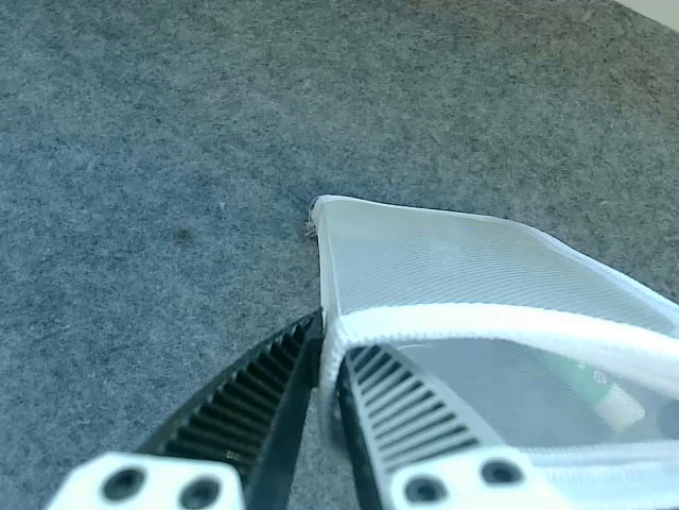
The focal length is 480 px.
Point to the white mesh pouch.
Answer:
(477, 288)

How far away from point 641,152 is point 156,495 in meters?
0.387

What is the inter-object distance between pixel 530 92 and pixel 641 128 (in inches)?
3.36

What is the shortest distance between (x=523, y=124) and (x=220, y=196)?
0.723ft

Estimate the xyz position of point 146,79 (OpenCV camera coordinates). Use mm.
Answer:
(-133, -122, 332)

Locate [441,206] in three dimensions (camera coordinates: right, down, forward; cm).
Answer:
(6.8, -3.3, 31.7)

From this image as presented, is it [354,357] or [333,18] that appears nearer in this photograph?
[354,357]

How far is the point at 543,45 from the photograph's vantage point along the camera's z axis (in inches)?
14.82

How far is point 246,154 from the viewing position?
1.047 ft

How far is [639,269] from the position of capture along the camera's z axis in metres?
0.314

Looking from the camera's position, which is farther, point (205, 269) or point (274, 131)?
point (274, 131)

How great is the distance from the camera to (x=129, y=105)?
0.323 metres

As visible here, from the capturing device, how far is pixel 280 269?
0.957 feet

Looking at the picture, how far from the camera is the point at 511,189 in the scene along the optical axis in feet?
1.072

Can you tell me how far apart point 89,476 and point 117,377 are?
0.208m

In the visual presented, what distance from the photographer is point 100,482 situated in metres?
0.071

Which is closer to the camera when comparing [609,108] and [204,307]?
[204,307]

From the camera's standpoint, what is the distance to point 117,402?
0.256m
